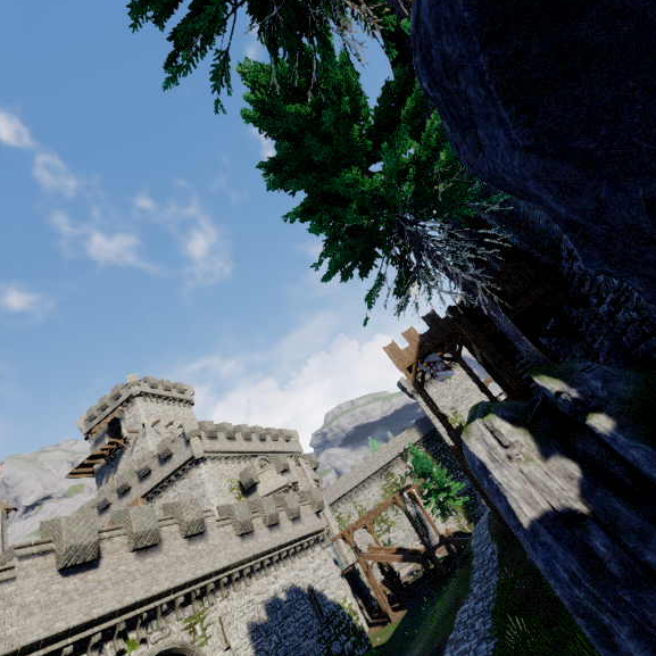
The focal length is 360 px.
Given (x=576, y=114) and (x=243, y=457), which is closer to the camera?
(x=576, y=114)

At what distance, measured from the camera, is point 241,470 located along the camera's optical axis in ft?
133

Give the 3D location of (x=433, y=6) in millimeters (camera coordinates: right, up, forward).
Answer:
(858, 2603, 2812)

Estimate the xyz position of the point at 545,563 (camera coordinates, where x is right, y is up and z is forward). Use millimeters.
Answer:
(3226, -3473, 5404)

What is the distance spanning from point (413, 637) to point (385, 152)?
90.3ft

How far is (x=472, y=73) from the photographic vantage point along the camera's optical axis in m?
2.88

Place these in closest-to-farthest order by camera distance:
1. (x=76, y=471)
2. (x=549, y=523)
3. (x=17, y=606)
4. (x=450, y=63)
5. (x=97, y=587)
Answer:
(x=450, y=63)
(x=549, y=523)
(x=17, y=606)
(x=97, y=587)
(x=76, y=471)

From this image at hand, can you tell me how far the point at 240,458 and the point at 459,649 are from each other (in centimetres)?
3103

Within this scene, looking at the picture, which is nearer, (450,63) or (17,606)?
(450,63)

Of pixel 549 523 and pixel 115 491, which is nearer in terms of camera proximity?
pixel 549 523

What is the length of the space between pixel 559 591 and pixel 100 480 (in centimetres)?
5713

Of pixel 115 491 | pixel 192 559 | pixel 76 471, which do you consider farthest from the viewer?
pixel 76 471

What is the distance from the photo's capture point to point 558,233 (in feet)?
29.6

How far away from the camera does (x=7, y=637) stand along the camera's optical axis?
12.2 m

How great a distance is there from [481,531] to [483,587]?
260 inches

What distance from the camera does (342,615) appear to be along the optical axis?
26.4 m

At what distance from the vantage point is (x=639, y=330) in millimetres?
7389

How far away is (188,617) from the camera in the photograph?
1765 cm

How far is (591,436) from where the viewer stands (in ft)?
18.9

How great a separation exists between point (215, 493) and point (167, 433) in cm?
1950

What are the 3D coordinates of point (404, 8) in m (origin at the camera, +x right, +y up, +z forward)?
(0.90, 3.74, 4.08)

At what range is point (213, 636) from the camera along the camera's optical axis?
18.0m

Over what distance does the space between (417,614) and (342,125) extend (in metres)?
33.4
